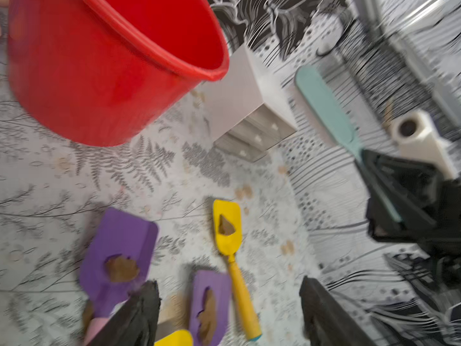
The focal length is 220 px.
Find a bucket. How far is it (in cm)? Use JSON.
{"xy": [115, 42], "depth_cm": 15.9}
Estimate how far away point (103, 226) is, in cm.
23.9
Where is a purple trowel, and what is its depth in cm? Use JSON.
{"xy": [125, 236], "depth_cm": 25.6}
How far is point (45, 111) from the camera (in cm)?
22.6
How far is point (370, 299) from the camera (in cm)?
60.1
